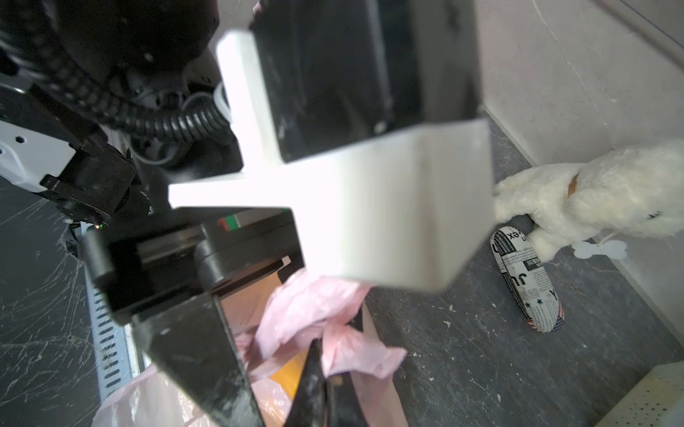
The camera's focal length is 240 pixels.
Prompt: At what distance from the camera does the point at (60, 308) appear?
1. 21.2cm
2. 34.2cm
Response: 2

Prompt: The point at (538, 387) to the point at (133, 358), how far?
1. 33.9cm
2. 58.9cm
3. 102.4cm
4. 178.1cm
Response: 2

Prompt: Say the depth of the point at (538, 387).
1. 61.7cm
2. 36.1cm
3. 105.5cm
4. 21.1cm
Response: 2

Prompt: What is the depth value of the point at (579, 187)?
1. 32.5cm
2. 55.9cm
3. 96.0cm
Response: 1

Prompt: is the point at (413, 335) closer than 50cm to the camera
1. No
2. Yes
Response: 2

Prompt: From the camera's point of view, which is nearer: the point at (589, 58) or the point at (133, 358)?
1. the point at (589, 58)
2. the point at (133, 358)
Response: 2

